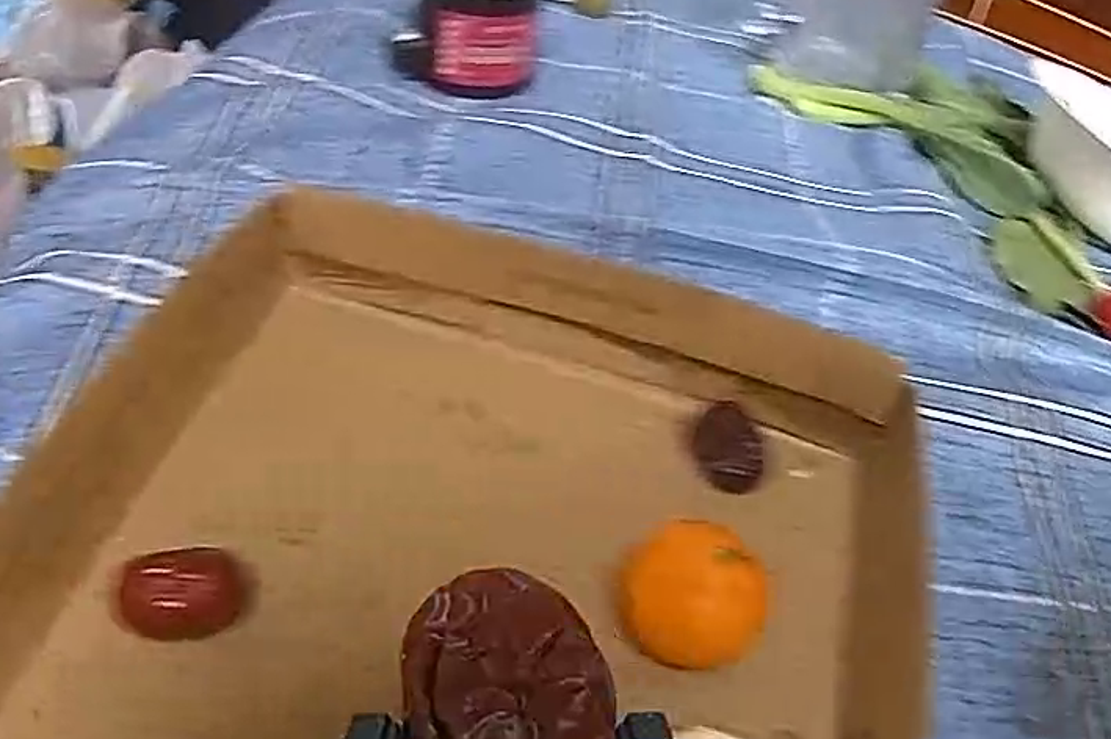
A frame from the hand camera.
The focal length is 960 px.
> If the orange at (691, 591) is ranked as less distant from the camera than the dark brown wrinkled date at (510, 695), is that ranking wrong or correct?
wrong
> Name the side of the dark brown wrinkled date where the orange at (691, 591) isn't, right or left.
left
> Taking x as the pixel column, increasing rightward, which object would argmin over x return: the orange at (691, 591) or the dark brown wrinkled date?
the dark brown wrinkled date
